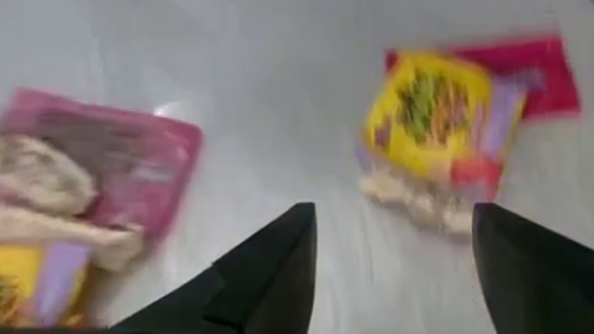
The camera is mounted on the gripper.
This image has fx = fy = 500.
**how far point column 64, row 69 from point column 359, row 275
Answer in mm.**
Just about 211 millimetres.

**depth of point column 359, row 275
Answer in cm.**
Point column 359, row 275 sits about 24.8 centimetres away.

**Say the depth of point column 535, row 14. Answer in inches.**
About 11.7 inches.

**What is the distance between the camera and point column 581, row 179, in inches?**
I'd say 10.0 inches.

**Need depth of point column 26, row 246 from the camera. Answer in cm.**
24.8 centimetres from the camera.

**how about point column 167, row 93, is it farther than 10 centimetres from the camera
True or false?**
true

